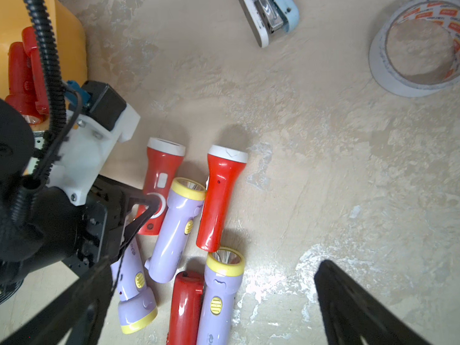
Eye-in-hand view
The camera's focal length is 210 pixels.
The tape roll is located 33 centimeters from the end effector's fingertips.
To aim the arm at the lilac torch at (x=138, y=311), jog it 10 centimeters to the left and 19 centimeters down.
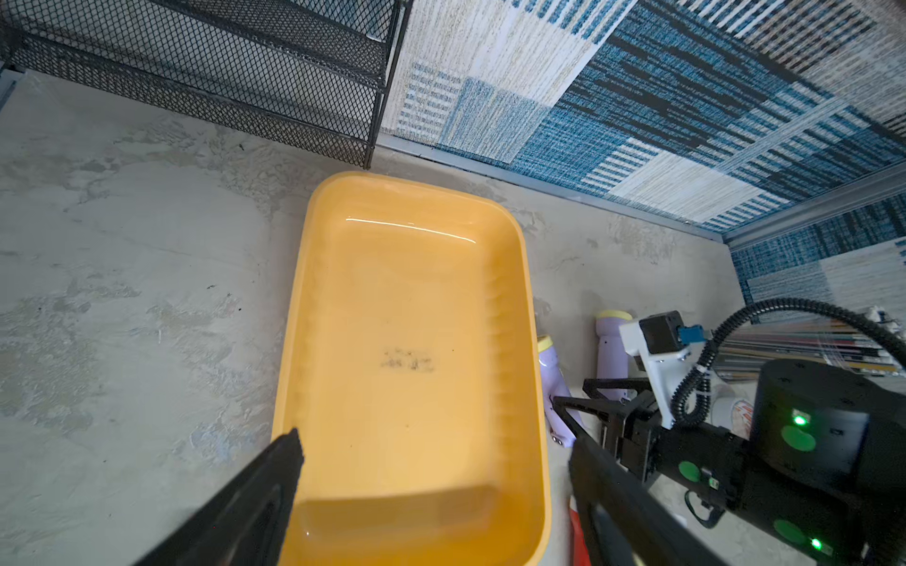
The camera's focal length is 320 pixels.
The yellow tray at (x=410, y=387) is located 26 centimeters from the end effector's fingertips.
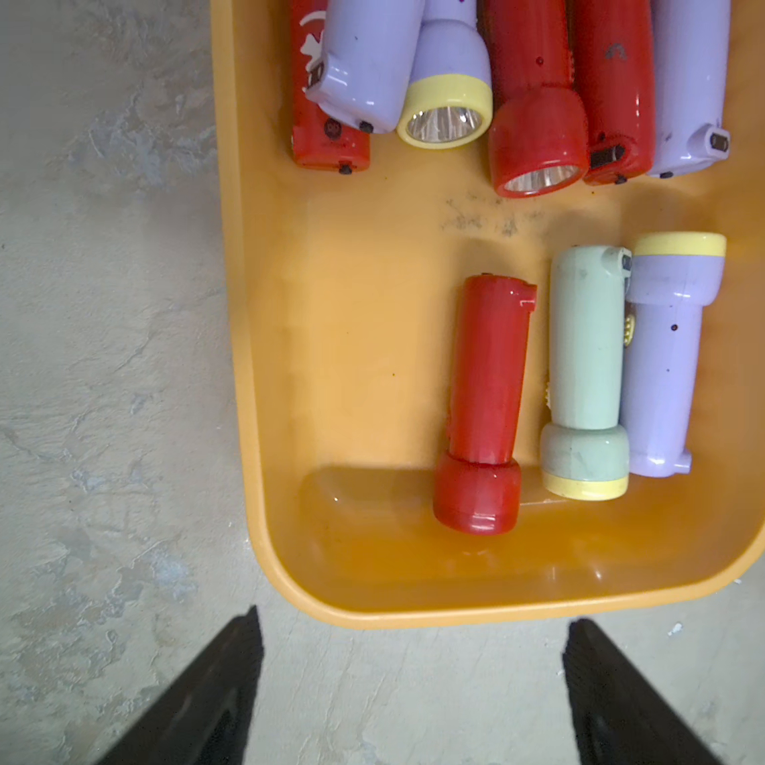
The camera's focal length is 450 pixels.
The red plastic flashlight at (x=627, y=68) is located 24 centimeters from the end effector's fingertips.
